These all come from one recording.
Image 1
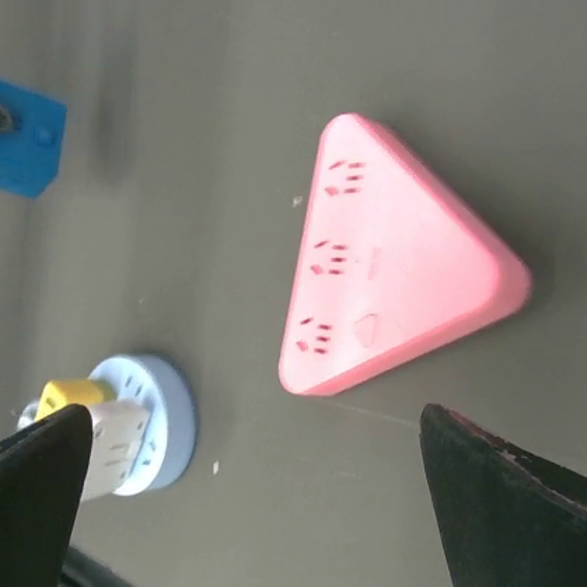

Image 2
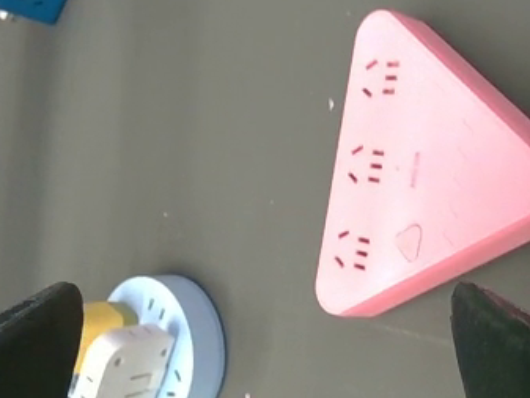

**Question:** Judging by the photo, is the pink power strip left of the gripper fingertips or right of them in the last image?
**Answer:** right

